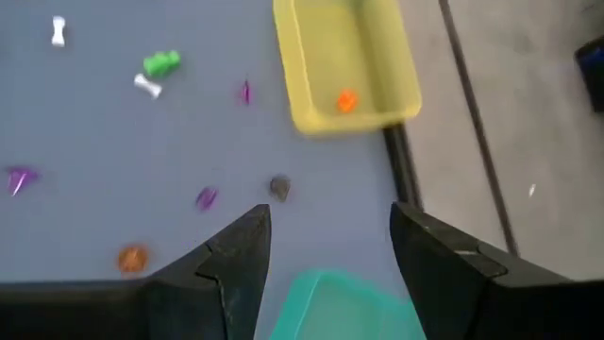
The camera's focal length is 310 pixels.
Q1. What is the distance between the camera and the point at <538, 254>?
1) 306.5 inches 2) 139.9 inches 3) 29.1 inches 4) 63.8 inches
A1. 4)

Q2. I want the one farther from the camera, the point at <473, 297> or the point at <585, 77>.
1) the point at <585, 77> 2) the point at <473, 297>
A2. 1)

Q3. Estimate how far from the lens the point at <37, 115> is.
1) 5.0 inches 2) 10.2 inches
A3. 2)

Q4. Depth-wise, which is further back, the point at <587, 167> or the point at <263, 142>?
1) the point at <263, 142> 2) the point at <587, 167>
A4. 2)

